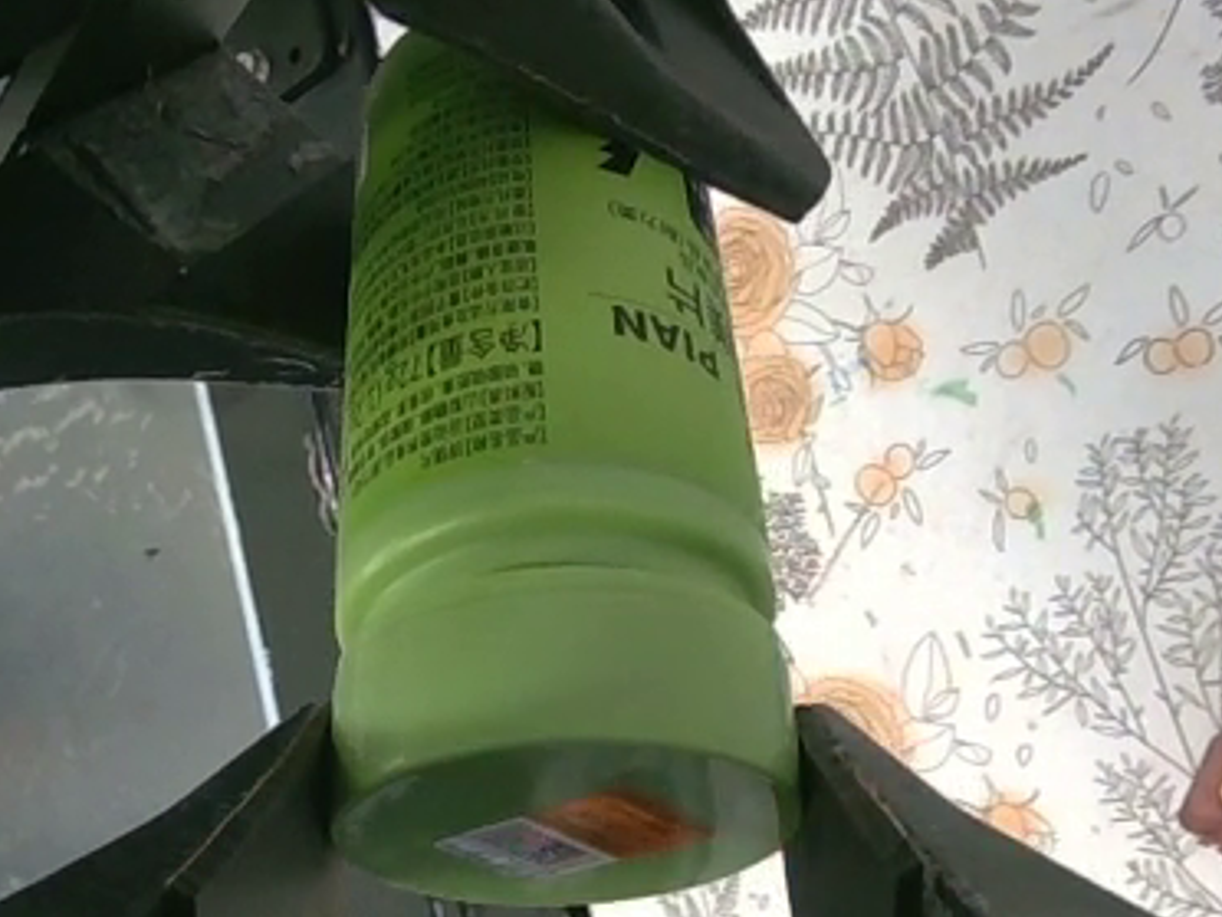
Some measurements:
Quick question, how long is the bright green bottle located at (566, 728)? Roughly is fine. Roughly 4 inches at its longest.
